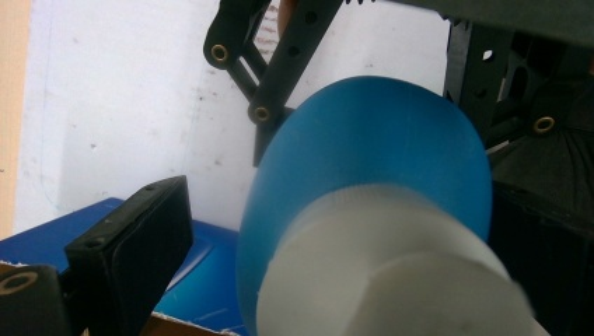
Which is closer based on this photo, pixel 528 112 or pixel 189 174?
pixel 528 112

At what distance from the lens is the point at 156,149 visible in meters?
0.36

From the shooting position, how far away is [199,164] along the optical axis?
1.200 feet

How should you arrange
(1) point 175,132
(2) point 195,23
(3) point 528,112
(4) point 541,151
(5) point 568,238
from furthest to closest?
(4) point 541,151
(1) point 175,132
(2) point 195,23
(3) point 528,112
(5) point 568,238

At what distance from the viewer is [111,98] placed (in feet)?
1.17

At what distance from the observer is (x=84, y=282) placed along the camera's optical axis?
0.06 meters

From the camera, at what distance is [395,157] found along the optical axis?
0.230 feet

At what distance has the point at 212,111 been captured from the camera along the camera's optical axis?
35.1 cm

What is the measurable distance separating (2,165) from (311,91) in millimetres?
417

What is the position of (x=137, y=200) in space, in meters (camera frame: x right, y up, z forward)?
(-0.044, -0.009, 0.083)

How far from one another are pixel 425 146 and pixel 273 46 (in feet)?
0.96

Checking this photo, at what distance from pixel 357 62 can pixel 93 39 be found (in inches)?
11.82

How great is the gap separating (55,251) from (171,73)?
20.9 centimetres

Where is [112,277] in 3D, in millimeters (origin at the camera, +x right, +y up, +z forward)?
(-39, -23, 63)

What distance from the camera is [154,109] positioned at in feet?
1.17

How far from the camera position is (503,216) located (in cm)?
7.2

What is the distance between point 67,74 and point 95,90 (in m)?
0.04

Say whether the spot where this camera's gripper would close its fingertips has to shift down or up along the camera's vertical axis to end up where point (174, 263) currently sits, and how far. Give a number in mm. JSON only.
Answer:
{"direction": "down", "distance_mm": 21}

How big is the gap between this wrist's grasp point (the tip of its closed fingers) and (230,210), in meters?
0.28

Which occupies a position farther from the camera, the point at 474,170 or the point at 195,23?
the point at 195,23

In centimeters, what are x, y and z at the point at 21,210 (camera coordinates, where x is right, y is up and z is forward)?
(-36.1, -5.5, 39.5)

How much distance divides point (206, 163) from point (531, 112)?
329 millimetres

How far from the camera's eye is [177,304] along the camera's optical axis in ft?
0.76

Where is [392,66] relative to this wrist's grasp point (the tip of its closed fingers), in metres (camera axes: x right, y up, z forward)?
(0.094, 0.118, 0.215)

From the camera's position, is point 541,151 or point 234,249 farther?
point 541,151

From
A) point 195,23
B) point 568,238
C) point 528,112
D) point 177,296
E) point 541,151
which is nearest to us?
point 568,238

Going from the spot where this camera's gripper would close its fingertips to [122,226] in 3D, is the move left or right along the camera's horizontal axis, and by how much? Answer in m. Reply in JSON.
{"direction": "left", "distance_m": 0.050}
